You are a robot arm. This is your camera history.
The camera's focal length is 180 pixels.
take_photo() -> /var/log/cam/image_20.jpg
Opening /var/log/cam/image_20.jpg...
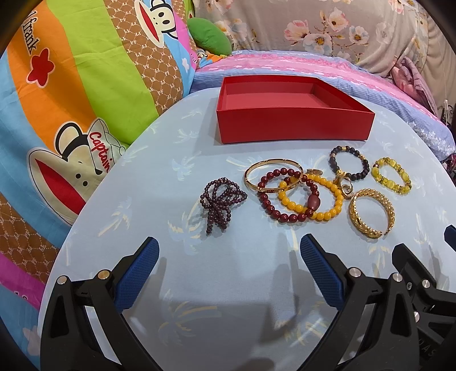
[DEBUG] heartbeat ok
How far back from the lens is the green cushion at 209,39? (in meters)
0.710
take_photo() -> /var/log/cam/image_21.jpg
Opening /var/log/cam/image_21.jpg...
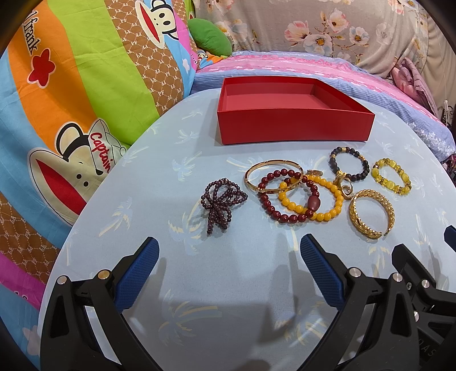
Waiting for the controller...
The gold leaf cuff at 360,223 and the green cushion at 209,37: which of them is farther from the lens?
green cushion
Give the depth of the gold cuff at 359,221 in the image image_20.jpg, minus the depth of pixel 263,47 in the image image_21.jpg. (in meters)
-0.831
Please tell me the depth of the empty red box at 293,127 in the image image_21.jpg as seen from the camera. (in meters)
0.211
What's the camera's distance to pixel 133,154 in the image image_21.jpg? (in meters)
0.253
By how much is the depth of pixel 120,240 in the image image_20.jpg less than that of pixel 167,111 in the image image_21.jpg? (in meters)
0.229
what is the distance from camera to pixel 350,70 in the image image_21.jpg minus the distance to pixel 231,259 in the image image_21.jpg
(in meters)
0.570
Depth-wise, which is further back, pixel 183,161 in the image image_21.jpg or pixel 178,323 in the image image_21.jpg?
pixel 183,161 in the image image_21.jpg
